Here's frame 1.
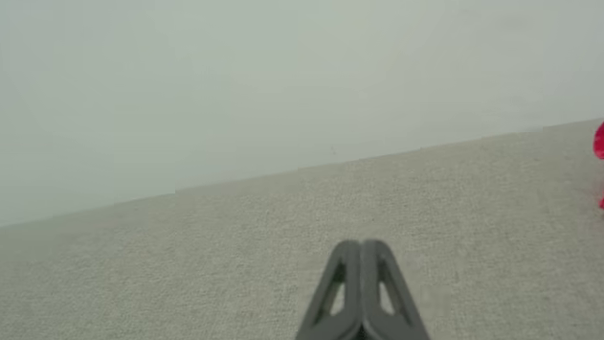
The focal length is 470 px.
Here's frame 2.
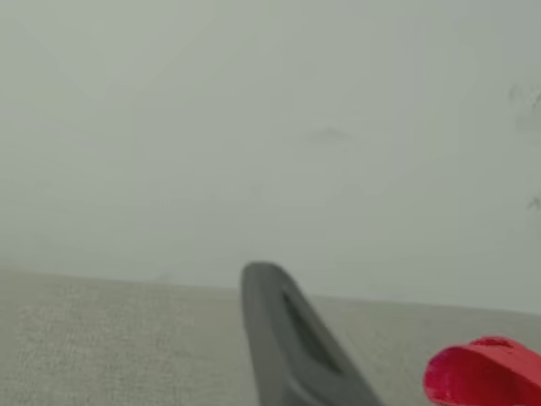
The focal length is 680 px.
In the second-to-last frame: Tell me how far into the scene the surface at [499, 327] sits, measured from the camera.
22.9 cm
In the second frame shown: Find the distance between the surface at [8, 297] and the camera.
43.2 cm
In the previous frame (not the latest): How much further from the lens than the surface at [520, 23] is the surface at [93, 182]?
23.0 cm
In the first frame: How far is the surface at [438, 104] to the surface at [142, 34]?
42.3 cm
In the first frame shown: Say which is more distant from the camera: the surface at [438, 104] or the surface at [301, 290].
the surface at [438, 104]
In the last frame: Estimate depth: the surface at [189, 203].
66.4 cm
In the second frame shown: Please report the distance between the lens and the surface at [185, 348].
39.7 cm
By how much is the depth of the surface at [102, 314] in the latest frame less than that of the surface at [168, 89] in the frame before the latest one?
29.9 cm
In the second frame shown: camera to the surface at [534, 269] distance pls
72.1 cm
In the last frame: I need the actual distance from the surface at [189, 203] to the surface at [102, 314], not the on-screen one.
25.0 cm
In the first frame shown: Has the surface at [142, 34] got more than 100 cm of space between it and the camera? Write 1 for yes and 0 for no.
0
